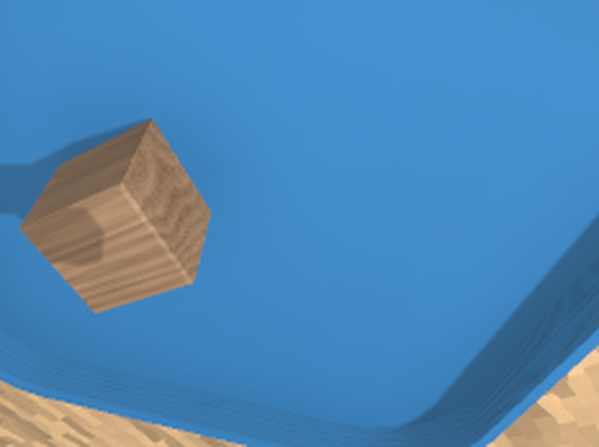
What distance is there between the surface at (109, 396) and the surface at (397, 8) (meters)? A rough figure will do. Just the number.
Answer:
0.24
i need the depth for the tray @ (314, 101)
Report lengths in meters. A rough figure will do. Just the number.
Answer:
0.21
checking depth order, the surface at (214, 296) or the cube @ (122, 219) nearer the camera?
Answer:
cube @ (122, 219)
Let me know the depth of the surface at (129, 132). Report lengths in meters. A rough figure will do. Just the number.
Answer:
0.21
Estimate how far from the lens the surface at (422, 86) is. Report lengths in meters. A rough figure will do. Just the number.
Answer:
0.21
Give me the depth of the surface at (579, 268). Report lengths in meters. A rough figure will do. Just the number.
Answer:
0.26
